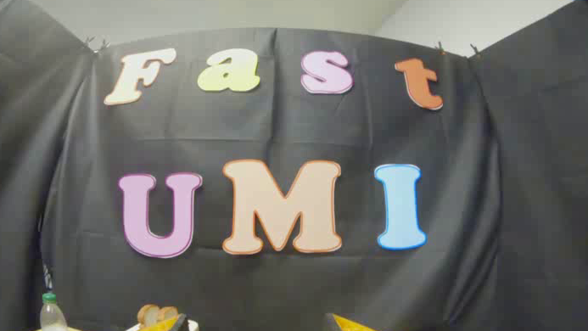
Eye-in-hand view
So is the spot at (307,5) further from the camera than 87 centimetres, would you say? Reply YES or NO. YES.
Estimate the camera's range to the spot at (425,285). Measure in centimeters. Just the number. 69.4
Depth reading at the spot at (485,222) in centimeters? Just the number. 77.5
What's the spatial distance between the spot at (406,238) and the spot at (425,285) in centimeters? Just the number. 18.0
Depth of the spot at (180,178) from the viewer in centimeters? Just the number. 83.3
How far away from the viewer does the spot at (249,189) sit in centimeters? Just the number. 83.3
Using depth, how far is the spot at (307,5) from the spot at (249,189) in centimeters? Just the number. 195.5
